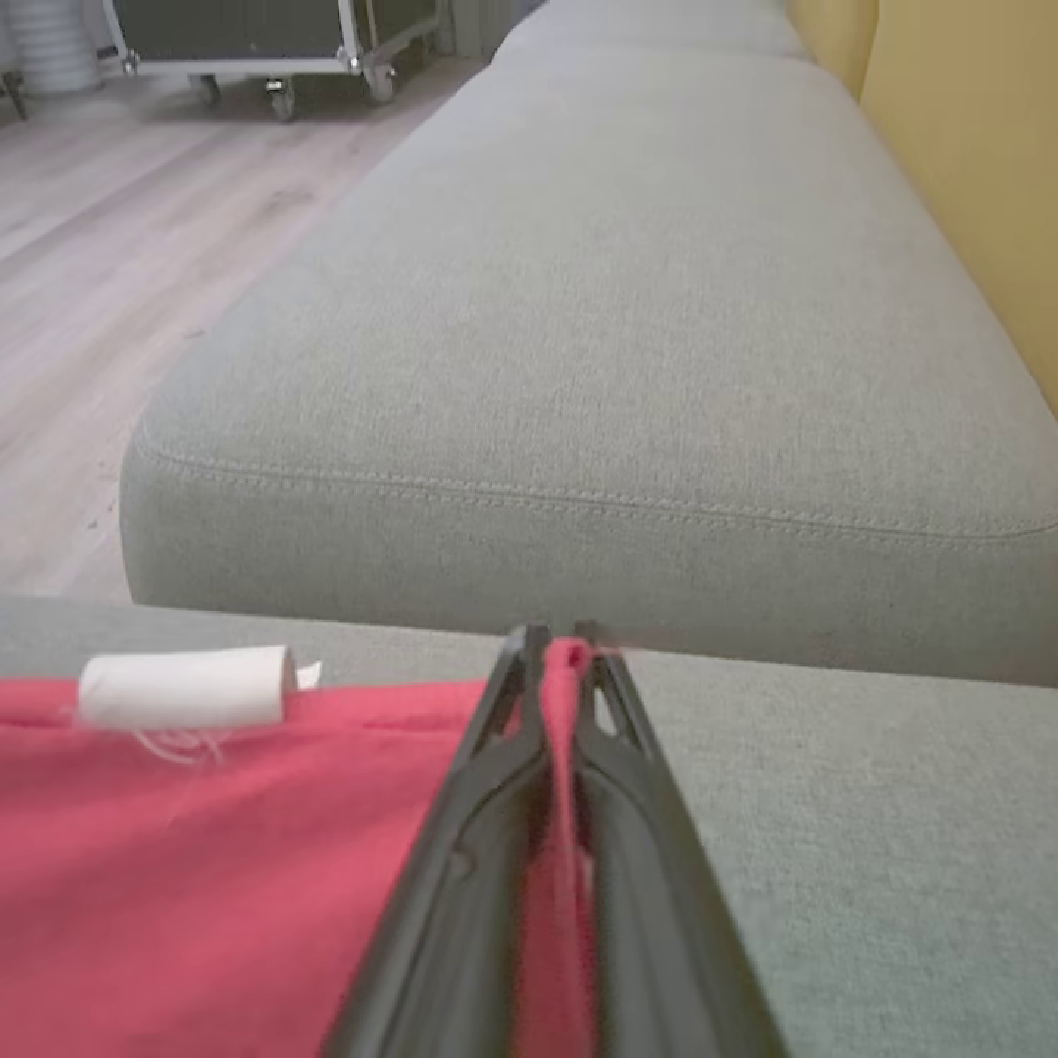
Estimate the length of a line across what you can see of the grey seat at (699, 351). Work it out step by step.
Physical size: about 49.6 cm
Opposite edges: (231, 309), (1033, 381)
Apparent size = sqrt((1033 - 231)^2 + (381 - 309)^2) = 805 px
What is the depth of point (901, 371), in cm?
40.7
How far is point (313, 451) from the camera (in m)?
0.378
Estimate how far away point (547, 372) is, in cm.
39.5
